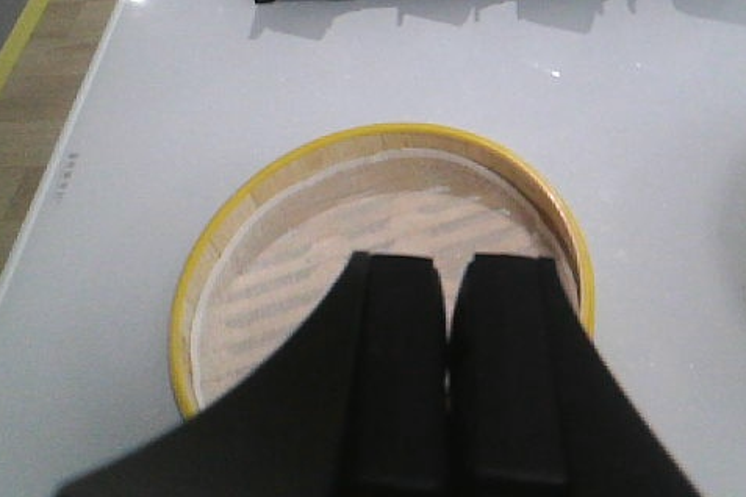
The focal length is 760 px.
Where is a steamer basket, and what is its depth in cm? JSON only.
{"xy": [438, 193], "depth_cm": 48.0}
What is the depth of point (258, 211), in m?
0.47
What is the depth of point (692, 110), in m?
0.53
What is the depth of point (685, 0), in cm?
59.8
